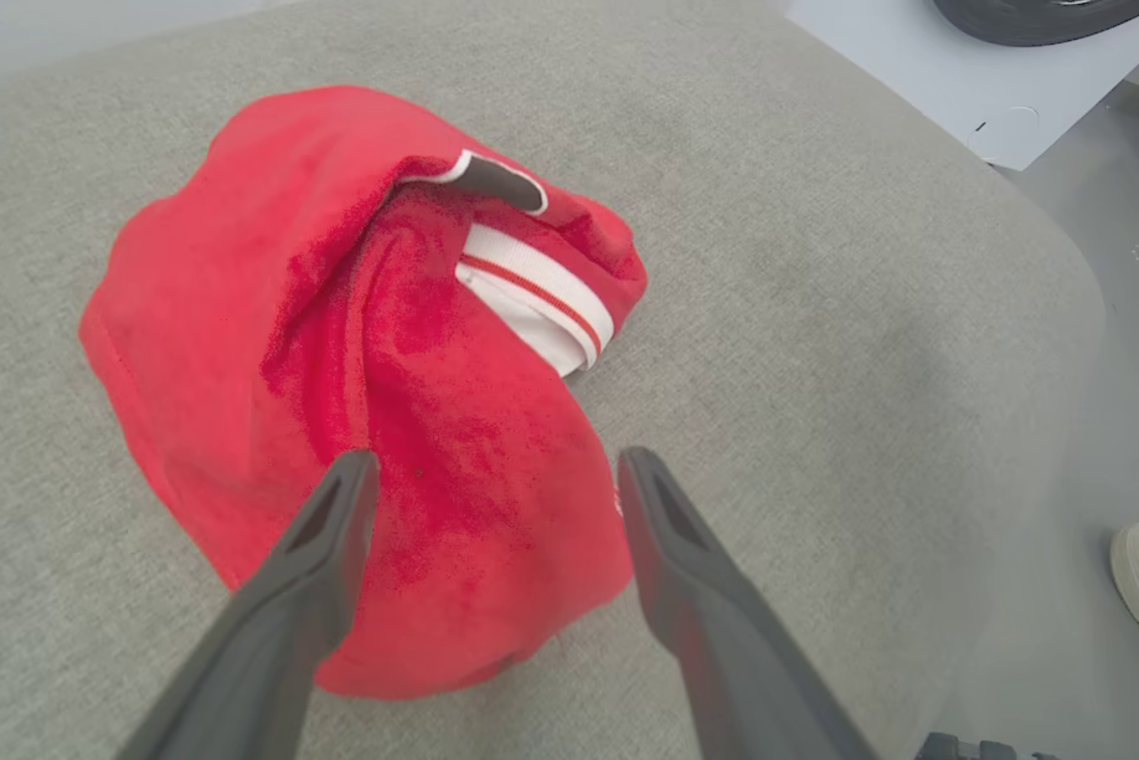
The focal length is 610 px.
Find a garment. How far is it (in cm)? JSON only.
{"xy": [356, 298], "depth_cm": 14.9}
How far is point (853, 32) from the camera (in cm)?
95.7
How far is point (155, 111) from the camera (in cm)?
28.3
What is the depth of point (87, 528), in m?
0.181
